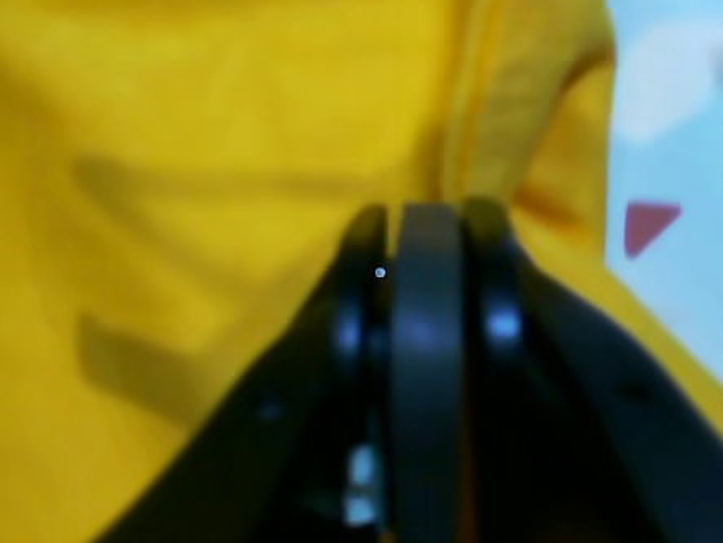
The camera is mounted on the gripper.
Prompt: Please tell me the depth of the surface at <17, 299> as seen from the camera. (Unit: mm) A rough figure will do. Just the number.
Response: 145

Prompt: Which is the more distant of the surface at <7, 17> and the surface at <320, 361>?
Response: surface at <7, 17>

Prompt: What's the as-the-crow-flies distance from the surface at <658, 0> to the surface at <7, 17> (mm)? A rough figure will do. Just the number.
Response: 95

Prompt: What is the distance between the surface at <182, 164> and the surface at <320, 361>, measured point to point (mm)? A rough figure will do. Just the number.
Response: 57

